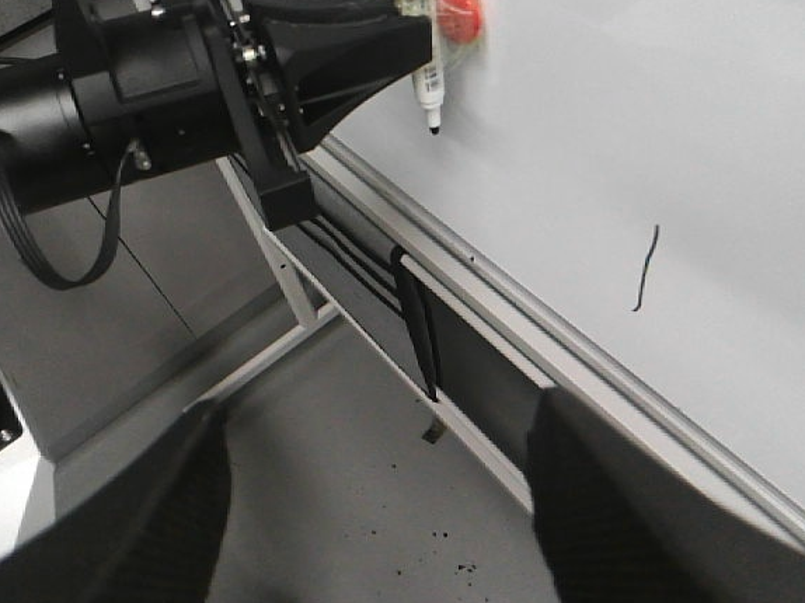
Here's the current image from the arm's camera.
required lateral move for the marker @ [429, 76] = right
the marker @ [429, 76] approach depth from the fingertips (centimetres) = 21.7
